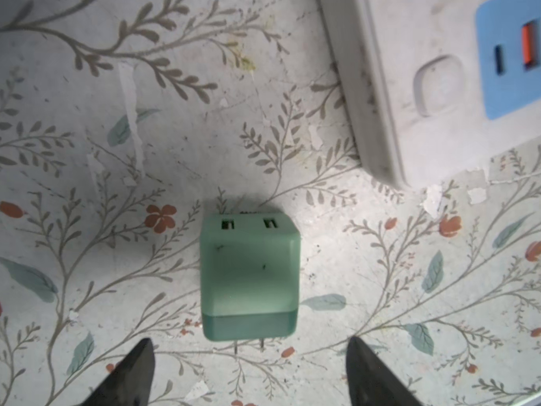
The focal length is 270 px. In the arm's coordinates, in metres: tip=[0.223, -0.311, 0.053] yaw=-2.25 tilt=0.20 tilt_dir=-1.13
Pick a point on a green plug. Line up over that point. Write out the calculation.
Green plug: at (249, 267)
Where the gripper would land: (244, 325)
Error right in the picture ≈ 0.003 m
Error up in the picture ≈ 0.024 m
Picture right, in the arm's axes = (cos(yaw), sin(yaw)) = (cos(-2.25), sin(-2.25)) = (-0.628, -0.778)
Picture up, in the arm's axes = (-sin(yaw), cos(yaw)) = (0.778, -0.628)
Move = error right × picture right + error up × picture up = 0.003 × (-0.628, -0.778) + 0.024 × (0.778, -0.628) = (0.017, -0.017) m
Target = tip + move = (0.223, -0.311) + (0.017, -0.017) = (0.240, -0.328) m
Length of the move = √(0.017² + (-0.017)²) = 0.024 m
Lined up to begin with (within 0.02 m)? 0.024 ≥ 0.02, so no
